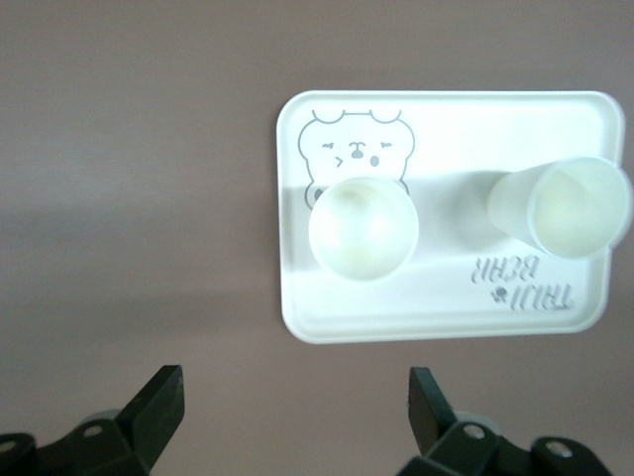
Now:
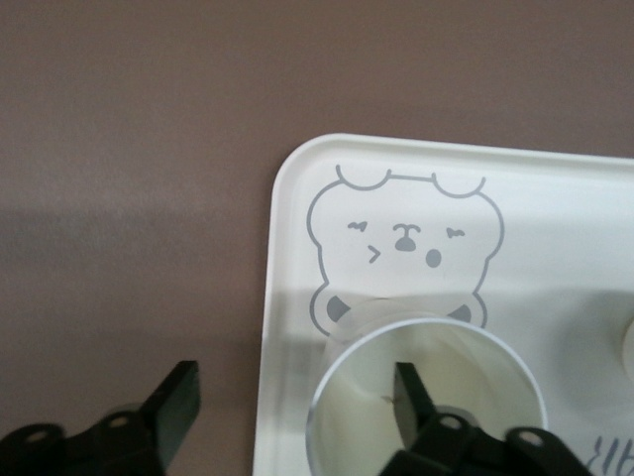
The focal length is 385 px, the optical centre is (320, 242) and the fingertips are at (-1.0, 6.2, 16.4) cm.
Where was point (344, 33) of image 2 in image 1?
[309, 25]
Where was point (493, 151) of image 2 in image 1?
[404, 93]
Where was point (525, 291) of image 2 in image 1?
[430, 175]
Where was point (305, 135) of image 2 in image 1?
[292, 93]
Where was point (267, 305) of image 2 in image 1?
[280, 197]
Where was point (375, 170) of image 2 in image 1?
[335, 110]
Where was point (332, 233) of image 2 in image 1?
[313, 151]
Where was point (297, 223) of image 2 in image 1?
[292, 147]
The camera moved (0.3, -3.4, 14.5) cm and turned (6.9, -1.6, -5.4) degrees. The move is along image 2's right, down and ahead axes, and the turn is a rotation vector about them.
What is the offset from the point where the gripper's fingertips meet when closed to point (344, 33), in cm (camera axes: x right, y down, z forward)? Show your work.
Match in image 1: (309, 25)
Lens distortion: small
Corrected for the turn = (309, 25) rotated by (-6.9, 1.6, 5.4) degrees = (337, 83)
Parallax in y = 83 − 33 = 50 px
Pixels from centre = 83 − 242 = -159 px
Depth = (focal length × move down − pixels from centre × move ahead) ÷ parallax = (385 × (-3.4) − (-159) × 14.5) ÷ 50 = (-1309 − (-2305.5)) ÷ 50 = 996.5 ÷ 50 = 19.9 cm
Right of the camera = (x − centre x) × depth ÷ focal length = (344 − 320) × 19.9 ÷ 385 = 1.2 cm
Down from the camera = (y − centre y) × depth ÷ focal length = (33 − 242) × 19.9 ÷ 385 = -10.8 cm
From the fingertips = (right, down, depth) − fingertips = (1.2, -10.8, 19.9) − (-1.0, 6.2, 16.4) = (2.2, -17.0, 3.5) cm
Between the fingers? no
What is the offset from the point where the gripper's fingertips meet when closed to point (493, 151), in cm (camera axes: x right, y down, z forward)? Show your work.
Match in image 1: (404, 93)
Lens distortion: small
Corrected for the turn = (404, 93) rotated by (-6.9, 1.6, 5.4) degrees = (423, 152)
Parallax in x = 423 − 493 = -70 px
Pixels from centre = 423 − 320 = 103 px
Depth = (focal length × move right − pixels from centre × move ahead) ÷ parallax = (385 × 0.3 − 103 × 14.5) ÷ (-70) = (115.5 − 1493.5) ÷ (-70) = -1378 ÷ (-70) = 19.7 cm
Right of the camera = (x − centre x) × depth ÷ focal length = (493 − 320) × 19.7 ÷ 385 = 8.9 cm
Down from the camera = (y − centre y) × depth ÷ focal length = (151 − 242) × 19.7 ÷ 385 = -4.7 cm
From the fingertips = (right, down, depth) − fingertips = (8.9, -4.7, 19.7) − (-1.0, 6.2, 16.4) = (9.9, -10.9, 3.3) cm
Between the fingers? no
